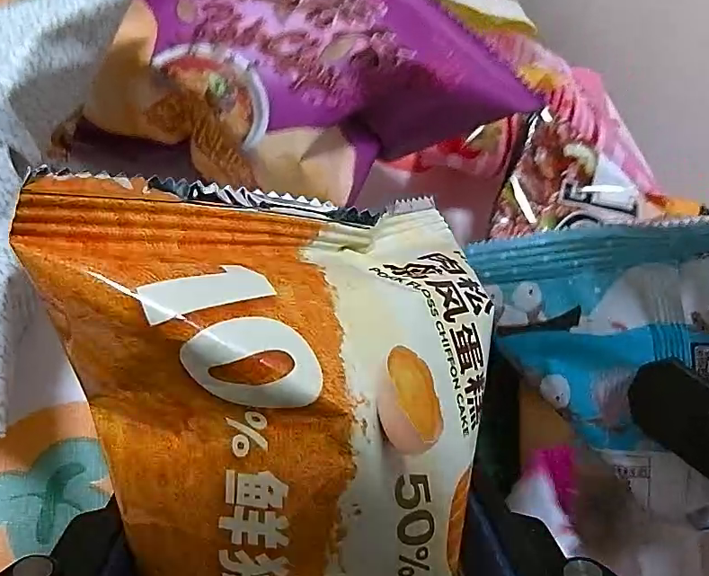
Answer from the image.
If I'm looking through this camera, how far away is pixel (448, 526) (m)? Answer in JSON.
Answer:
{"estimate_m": 0.089}
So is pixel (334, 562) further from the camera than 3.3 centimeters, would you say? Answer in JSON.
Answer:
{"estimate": true}
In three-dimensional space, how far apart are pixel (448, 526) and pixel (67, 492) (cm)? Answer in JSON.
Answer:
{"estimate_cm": 11.3}
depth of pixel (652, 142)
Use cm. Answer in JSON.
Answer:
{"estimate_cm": 78.1}
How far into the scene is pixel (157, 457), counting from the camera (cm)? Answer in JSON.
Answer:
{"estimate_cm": 7.9}
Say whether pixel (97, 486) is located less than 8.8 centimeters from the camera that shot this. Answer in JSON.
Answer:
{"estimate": false}
